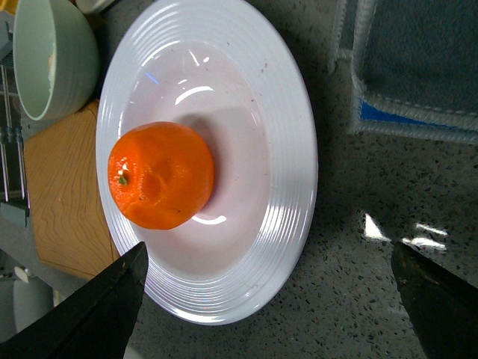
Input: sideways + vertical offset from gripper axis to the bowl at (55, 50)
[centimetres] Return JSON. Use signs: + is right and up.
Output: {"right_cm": -17.6, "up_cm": 4.0}
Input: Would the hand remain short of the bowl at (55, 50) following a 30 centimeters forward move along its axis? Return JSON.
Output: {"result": false}
